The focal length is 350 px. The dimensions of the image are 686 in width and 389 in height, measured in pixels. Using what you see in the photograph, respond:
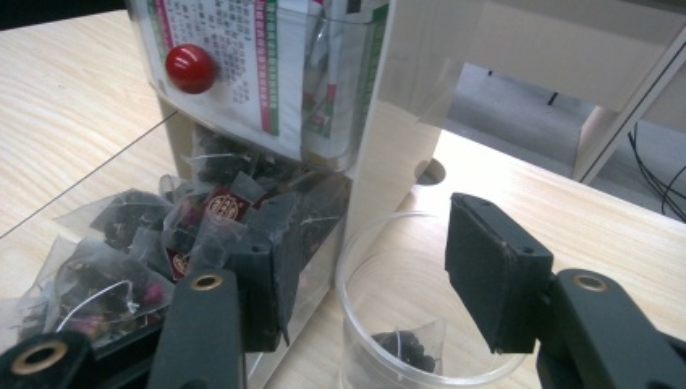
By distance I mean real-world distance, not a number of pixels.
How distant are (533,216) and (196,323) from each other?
30.5 cm

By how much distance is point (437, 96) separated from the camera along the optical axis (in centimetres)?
21.0

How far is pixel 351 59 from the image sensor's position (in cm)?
11.9

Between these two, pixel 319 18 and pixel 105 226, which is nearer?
pixel 319 18

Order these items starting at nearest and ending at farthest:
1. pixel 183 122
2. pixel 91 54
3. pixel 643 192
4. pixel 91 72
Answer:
pixel 183 122
pixel 91 72
pixel 91 54
pixel 643 192

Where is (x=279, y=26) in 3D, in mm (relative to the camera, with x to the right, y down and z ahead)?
(-20, -53, 112)

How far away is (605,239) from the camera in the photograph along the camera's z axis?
0.289 metres

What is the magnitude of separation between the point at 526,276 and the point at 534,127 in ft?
6.242

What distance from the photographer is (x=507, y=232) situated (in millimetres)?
78

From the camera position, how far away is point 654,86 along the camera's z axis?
115.5 centimetres

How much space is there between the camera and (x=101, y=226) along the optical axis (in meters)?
0.177

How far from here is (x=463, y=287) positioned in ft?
0.304

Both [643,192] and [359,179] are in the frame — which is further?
[643,192]

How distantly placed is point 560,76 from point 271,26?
1481 mm

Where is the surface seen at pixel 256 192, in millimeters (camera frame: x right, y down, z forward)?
(-47, -1, 193)

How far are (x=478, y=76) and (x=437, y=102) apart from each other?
2.054m

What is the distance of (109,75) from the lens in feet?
1.279
